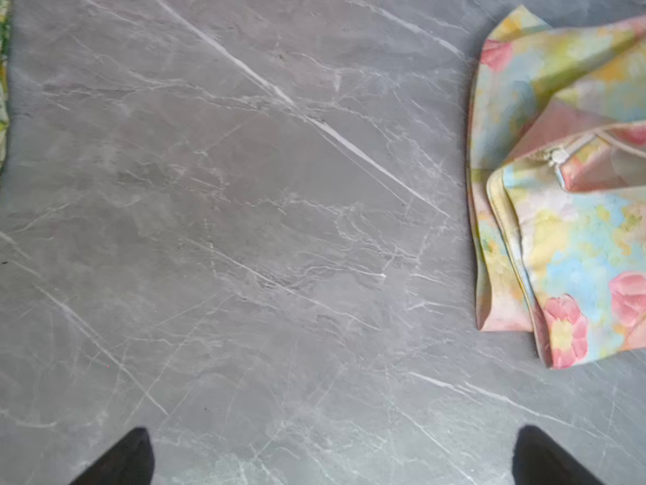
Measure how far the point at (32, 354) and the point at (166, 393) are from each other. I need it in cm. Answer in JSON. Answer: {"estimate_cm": 8.8}
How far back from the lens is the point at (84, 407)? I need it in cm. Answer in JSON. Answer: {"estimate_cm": 24.2}
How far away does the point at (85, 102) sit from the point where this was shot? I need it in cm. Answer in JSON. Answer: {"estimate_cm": 28.3}
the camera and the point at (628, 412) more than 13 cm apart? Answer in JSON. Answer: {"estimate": true}
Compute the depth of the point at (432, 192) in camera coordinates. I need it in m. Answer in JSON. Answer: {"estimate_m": 0.290}
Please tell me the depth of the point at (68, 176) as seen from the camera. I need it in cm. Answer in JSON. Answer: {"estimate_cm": 27.1}
